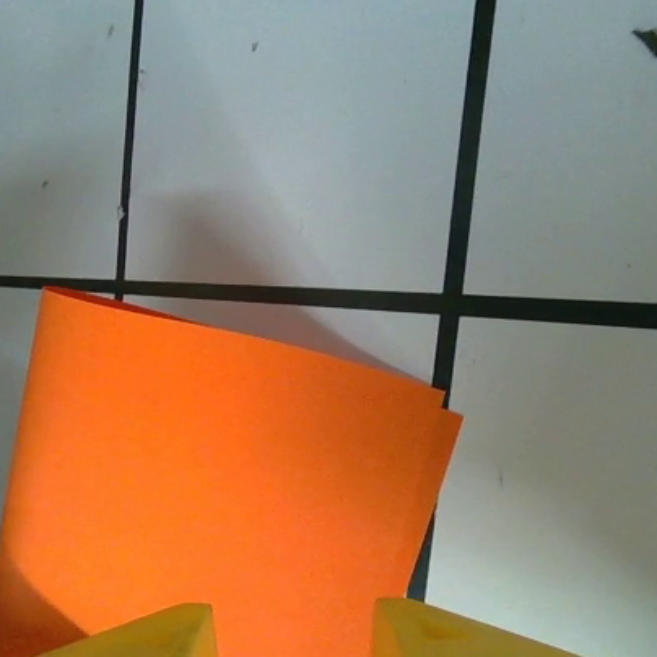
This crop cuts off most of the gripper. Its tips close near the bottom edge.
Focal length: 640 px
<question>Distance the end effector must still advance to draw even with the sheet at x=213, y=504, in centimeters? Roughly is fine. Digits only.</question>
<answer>4</answer>
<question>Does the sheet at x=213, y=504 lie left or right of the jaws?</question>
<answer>left</answer>
